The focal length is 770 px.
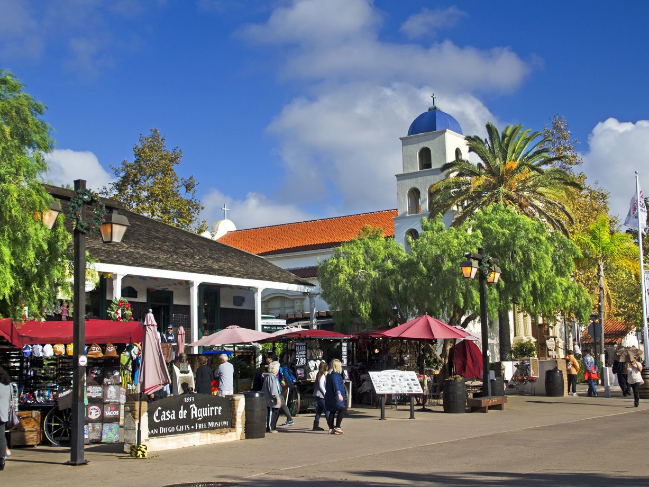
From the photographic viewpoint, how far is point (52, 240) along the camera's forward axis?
15.1m

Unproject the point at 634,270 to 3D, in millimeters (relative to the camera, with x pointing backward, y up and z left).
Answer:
(-39767, -1386, -16071)

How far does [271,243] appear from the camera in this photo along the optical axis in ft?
183

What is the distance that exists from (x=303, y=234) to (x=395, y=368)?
30.5 metres

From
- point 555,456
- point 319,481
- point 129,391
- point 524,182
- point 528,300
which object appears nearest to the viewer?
point 319,481

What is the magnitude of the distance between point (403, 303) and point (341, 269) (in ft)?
9.80

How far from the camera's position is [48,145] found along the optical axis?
51.3 feet

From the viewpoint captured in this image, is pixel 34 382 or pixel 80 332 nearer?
pixel 80 332

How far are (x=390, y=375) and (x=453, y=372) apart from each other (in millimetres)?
6018

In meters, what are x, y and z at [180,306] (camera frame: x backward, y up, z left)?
(-29.78, -2.42, 5.51)

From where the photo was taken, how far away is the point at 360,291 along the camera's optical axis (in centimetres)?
3094

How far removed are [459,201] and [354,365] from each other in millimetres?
12976

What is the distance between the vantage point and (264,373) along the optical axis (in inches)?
712

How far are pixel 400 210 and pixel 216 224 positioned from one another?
2012cm

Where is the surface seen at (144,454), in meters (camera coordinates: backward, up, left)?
(-12.71, -3.44, 2.94)

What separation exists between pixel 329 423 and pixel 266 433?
142 centimetres

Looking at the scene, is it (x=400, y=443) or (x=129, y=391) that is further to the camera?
(x=129, y=391)

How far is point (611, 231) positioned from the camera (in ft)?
136

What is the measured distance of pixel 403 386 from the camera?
18978mm

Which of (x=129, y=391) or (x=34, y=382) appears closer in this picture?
(x=34, y=382)

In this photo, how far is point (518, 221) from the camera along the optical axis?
29959 mm

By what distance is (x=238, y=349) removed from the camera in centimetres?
2819

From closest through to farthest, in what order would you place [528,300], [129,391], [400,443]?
1. [400,443]
2. [129,391]
3. [528,300]
